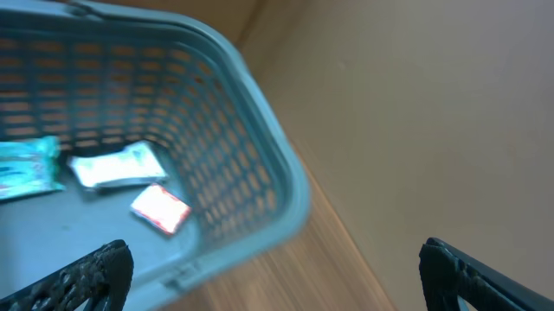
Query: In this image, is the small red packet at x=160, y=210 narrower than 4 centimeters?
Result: no
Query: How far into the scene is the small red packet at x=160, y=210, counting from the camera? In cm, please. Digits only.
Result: 44.3
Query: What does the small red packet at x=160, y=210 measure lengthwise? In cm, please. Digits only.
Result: 8.0
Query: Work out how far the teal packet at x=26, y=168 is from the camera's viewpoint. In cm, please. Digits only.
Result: 36.6
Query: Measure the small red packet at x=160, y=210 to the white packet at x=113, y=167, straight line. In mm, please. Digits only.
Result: 99
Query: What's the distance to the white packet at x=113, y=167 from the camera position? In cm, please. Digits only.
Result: 43.5
